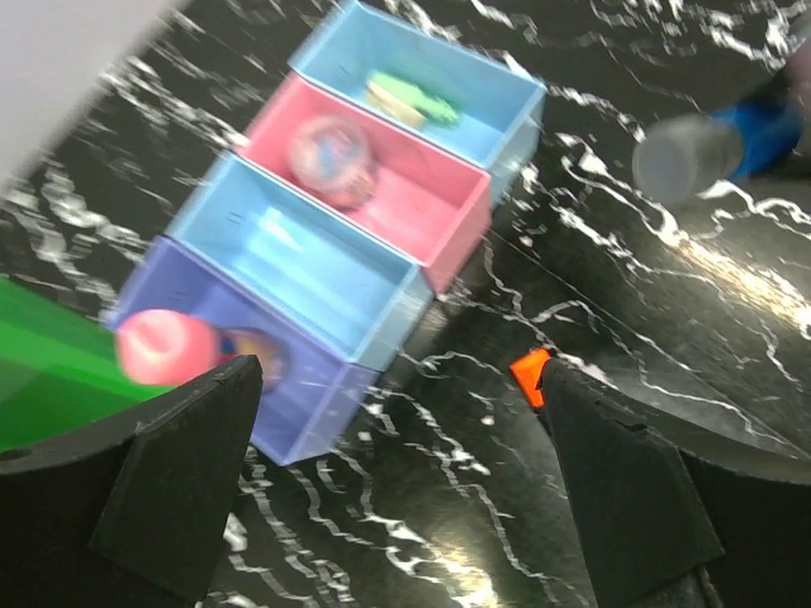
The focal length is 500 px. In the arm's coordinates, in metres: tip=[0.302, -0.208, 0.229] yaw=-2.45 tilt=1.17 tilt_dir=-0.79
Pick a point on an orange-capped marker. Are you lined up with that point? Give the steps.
Orange-capped marker: pixel (527, 370)
Where the gripper would land if it went straight down: (465, 421)
Error right in the image ≈ 0.045 m
Error up in the image ≈ 0.033 m
Image right, in the arm's axes = (cos(yaw), sin(yaw)) = (cos(-2.45), sin(-2.45)) = (-0.770, -0.638)
Image up, in the arm's axes = (-sin(yaw), cos(yaw)) = (0.638, -0.770)
Move = error right * image right + error up * image up = 0.045 * (-0.770, -0.638) + 0.033 * (0.638, -0.770) = (-0.014, -0.054) m
Goal = tip + move = (0.302, -0.208) + (-0.014, -0.054) = (0.288, -0.262) m
Distance to move = sqrt((-0.014)^2 + (-0.054)^2) = 0.056 m
Lined up (within 0.02 m)? 0.056 >= 0.02, so no
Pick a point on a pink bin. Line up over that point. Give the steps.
Pink bin: pixel (426, 209)
Where the gripper would land if it went straight down: (465, 421)
Error right in the image ≈ -0.026 m
Error up in the image ≈ 0.163 m
Image right, in the arm's axes = (cos(yaw), sin(yaw)) = (cos(-2.45), sin(-2.45)) = (-0.770, -0.638)
Image up, in the arm's axes = (-sin(yaw), cos(yaw)) = (0.638, -0.770)
Move = error right * image right + error up * image up = -0.026 * (-0.770, -0.638) + 0.163 * (0.638, -0.770) = (0.124, -0.109) m
Goal = tip + move = (0.302, -0.208) + (0.124, -0.109) = (0.426, -0.317) m
Distance to move = sqrt(0.124^2 + (-0.109)^2) = 0.165 m
Lined up before the move (within 0.02 m)? 0.165 >= 0.02, so no
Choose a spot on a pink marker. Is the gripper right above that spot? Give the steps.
Pink marker: pixel (167, 347)
Where the gripper would land if it went straight down: (465, 421)
Error right in the image ≈ -0.146 m
Error up in the image ≈ 0.030 m
Image right, in the arm's axes = (cos(yaw), sin(yaw)) = (cos(-2.45), sin(-2.45)) = (-0.770, -0.638)
Image up, in the arm's axes = (-sin(yaw), cos(yaw)) = (0.638, -0.770)
Move = error right * image right + error up * image up = -0.146 * (-0.770, -0.638) + 0.030 * (0.638, -0.770) = (0.132, 0.070) m
Goal = tip + move = (0.302, -0.208) + (0.132, 0.070) = (0.434, -0.138) m
Distance to move = sqrt(0.132^2 + 0.070^2) = 0.149 m
Lined up (within 0.02 m)? 0.149 >= 0.02, so no
